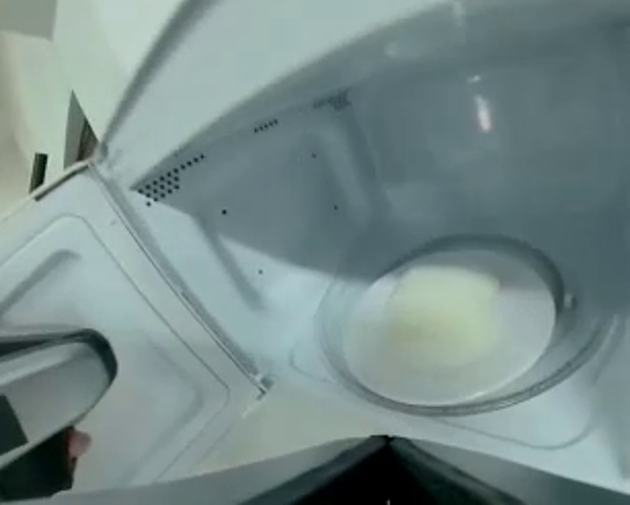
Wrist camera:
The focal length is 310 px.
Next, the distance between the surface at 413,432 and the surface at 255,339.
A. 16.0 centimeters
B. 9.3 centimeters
A.
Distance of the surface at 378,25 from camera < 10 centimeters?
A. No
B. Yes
B.
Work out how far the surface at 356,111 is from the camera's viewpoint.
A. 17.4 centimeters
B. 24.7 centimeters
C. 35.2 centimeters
C.
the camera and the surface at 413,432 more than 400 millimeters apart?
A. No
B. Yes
A.
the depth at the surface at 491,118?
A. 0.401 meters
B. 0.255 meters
B.
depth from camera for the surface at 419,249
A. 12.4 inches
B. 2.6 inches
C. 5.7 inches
A.
